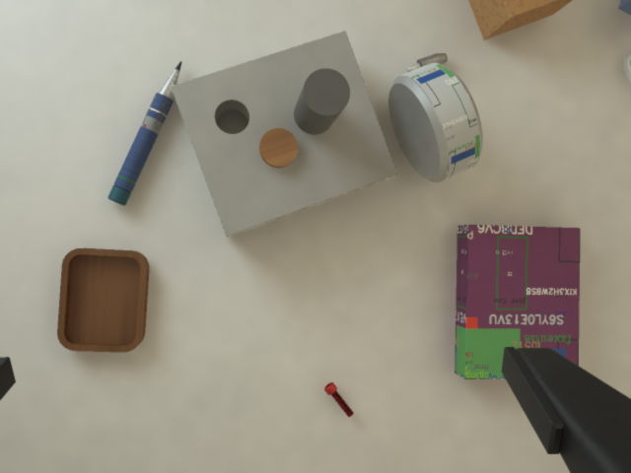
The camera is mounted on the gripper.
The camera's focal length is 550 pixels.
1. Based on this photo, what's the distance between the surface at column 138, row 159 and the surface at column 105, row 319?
4.9 in
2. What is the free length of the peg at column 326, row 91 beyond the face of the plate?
2.3 in
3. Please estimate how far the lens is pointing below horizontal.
82°
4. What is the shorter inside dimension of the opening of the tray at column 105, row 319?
2.0 in
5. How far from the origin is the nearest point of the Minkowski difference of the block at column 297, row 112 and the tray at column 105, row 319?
2.5 in
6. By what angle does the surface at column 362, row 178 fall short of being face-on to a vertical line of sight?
0°
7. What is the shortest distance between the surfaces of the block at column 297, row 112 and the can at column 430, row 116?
0.8 in
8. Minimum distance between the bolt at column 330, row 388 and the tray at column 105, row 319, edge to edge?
5.8 in
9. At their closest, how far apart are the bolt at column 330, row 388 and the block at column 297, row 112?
5.4 in
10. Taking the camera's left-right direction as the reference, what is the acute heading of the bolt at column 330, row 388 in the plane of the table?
52°
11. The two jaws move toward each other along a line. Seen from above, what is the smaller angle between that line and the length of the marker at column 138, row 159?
65°
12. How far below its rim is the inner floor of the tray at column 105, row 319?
0.3 in
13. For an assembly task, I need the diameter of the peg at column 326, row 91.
1.2 in
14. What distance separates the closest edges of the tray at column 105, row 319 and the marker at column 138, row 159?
1.3 in
